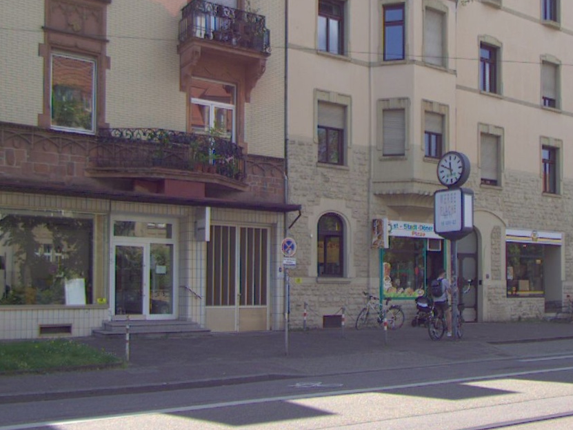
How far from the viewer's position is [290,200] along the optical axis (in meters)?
20.1

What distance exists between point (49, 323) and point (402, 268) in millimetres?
11966

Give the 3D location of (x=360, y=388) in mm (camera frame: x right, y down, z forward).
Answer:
(1121, 2508, 10015)

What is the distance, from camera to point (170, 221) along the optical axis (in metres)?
19.6

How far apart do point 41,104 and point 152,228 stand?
5527 mm

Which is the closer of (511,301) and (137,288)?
(137,288)

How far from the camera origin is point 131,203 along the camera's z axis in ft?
60.1

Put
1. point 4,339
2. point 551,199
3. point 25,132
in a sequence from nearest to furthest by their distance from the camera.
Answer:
point 4,339 → point 25,132 → point 551,199

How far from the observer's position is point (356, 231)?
22545mm

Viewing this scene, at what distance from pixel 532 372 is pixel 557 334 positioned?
10211 mm

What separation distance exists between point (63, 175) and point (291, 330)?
23.8ft

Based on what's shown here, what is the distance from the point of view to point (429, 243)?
2440 cm

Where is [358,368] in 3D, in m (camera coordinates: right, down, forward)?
(1.44, 2.93, 13.27)

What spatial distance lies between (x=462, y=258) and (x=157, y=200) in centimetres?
1288

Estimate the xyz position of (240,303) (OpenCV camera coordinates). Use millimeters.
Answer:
(-1364, 2541, 20252)

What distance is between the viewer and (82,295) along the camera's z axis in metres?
20.7

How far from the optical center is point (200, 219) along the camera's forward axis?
18704 millimetres

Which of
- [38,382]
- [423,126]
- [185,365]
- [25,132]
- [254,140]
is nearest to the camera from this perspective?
[38,382]

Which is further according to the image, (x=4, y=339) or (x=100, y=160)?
(x=100, y=160)

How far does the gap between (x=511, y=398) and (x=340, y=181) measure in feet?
45.7

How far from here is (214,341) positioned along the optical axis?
1602cm

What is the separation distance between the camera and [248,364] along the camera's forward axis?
42.3 ft

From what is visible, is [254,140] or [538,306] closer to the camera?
[254,140]
